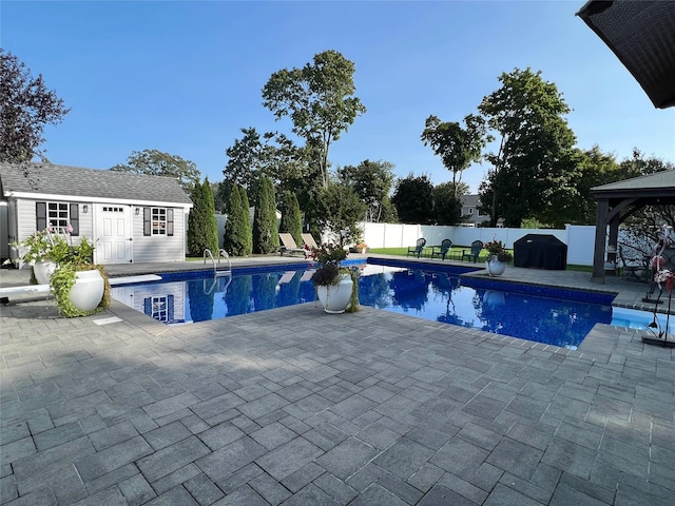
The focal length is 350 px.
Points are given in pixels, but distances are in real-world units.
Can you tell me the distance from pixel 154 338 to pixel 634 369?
5.50 metres

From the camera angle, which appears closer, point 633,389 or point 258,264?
point 633,389

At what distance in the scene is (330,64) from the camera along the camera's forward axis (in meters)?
21.8

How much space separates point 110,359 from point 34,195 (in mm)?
10094

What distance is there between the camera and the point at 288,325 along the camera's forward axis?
5.12 meters

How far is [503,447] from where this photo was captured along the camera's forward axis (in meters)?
2.30

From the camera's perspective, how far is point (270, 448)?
7.36 ft

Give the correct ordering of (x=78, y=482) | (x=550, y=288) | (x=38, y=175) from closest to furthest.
(x=78, y=482), (x=550, y=288), (x=38, y=175)

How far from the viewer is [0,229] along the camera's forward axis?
12.1m

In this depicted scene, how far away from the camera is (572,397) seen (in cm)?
302

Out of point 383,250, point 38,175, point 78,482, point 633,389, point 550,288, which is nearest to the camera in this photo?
point 78,482

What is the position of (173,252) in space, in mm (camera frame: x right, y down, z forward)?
(-6278, -20, 13336)

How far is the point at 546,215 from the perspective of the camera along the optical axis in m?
25.8

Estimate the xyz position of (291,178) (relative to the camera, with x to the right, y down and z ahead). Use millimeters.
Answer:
(-3033, -4916, 23031)

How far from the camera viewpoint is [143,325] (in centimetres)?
492

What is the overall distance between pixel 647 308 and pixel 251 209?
21.0 m

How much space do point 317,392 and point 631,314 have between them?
24.2ft

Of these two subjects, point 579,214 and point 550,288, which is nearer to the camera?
point 550,288

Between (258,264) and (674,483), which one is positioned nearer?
(674,483)

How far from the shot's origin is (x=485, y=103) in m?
26.2

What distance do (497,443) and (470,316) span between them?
18.0ft

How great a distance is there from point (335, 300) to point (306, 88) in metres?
20.5

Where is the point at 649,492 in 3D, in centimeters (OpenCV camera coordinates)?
(171, 131, 191)
